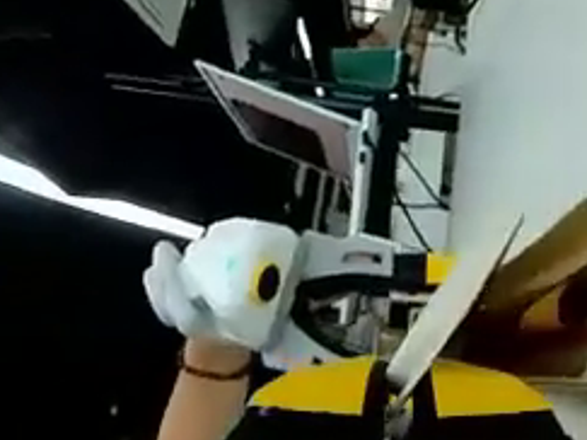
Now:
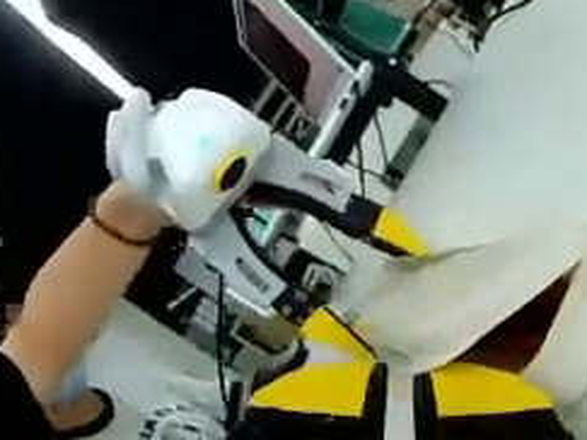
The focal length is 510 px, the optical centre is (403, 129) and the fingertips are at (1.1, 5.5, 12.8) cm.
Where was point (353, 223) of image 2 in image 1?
[408, 280]
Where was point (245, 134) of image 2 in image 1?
[265, 243]
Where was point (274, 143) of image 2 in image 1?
[304, 238]
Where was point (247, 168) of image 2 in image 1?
[283, 272]
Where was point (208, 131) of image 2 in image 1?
[231, 254]
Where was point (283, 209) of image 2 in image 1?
[345, 293]
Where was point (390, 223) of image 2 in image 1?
[437, 265]
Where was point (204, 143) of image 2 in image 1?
[231, 266]
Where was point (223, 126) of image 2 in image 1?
[241, 244]
